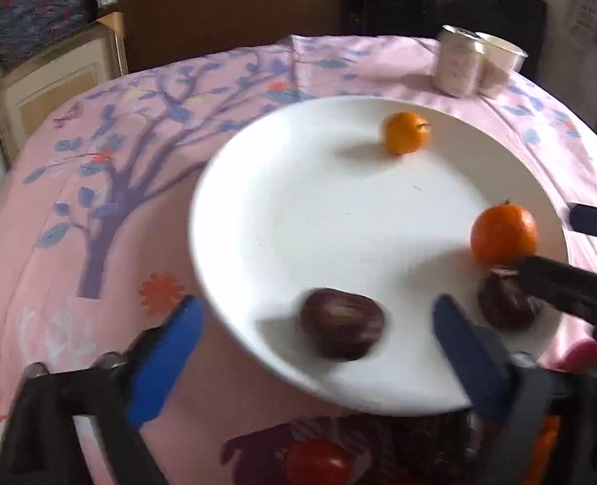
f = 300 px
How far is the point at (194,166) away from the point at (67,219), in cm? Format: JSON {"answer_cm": 13.6}
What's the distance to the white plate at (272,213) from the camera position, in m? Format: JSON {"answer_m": 0.206}
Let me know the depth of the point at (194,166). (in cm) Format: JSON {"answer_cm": 25.0}
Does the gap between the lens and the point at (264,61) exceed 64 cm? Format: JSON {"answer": false}
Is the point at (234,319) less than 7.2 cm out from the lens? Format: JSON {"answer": false}
